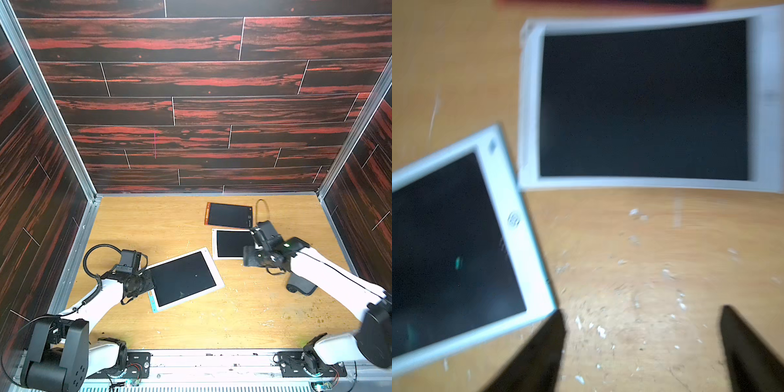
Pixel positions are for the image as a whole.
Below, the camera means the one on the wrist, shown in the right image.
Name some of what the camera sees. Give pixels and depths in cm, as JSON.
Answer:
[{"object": "white-framed tablet", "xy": [642, 102], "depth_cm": 20.6}]

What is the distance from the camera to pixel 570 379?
0.23 metres

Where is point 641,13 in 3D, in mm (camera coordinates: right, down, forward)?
(54, -168, 210)

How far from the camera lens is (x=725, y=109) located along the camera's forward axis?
7.18 inches

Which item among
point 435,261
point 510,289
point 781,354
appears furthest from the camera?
point 435,261

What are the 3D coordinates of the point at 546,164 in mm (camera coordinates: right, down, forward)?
(-39, -30, 236)

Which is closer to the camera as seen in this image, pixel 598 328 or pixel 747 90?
pixel 747 90

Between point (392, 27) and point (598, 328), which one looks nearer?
point (598, 328)

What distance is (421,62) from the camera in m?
0.29

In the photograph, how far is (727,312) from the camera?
82mm

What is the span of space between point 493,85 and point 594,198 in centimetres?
16.0

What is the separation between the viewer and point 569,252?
0.23m

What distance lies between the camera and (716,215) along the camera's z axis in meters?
0.18

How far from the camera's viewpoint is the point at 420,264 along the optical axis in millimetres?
282

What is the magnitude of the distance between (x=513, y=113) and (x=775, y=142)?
0.855ft

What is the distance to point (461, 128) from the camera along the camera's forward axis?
10.72 inches

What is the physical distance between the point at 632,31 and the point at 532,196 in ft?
0.60

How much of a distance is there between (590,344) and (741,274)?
0.16 m
